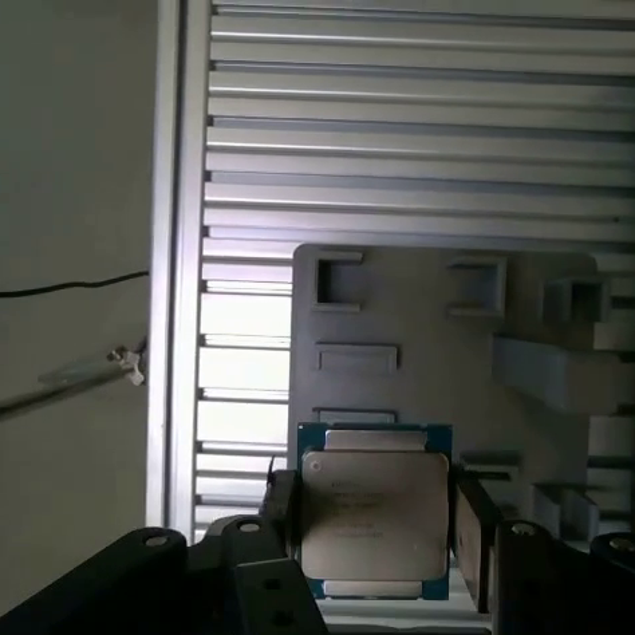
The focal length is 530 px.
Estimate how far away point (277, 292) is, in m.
0.388
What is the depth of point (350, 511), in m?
0.155
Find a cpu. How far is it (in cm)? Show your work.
Position in the image: (374, 503)
Edges: (373, 598), (375, 426)
Size in pixels = √((375 − 373)² + (598 − 426)²) = 172 px
True size ≈ 5.1 cm
Distance = focal length × true size ÷ size in pixels = 530 × 5.1 ÷ 172 = 15.7 cm
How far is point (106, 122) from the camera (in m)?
1.228
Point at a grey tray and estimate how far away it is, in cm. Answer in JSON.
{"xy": [438, 308], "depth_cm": 37.8}
